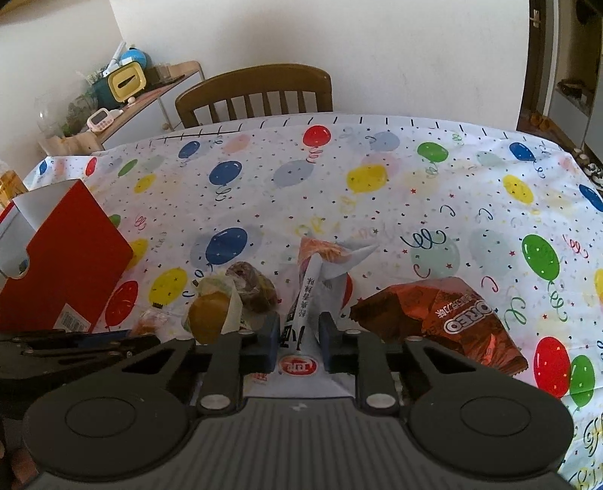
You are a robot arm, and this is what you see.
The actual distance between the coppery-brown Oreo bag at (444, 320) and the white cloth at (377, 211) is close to 0.15 metres.
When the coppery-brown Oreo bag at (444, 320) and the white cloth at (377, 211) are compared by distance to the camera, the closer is the coppery-brown Oreo bag.
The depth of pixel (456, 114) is 0.85 metres.
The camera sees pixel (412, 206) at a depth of 0.25 metres.
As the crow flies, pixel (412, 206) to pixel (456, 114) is 0.91 metres.
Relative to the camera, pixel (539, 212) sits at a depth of 0.21 metres.
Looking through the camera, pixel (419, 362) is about 0.07 metres away.
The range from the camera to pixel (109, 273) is 0.24 metres.
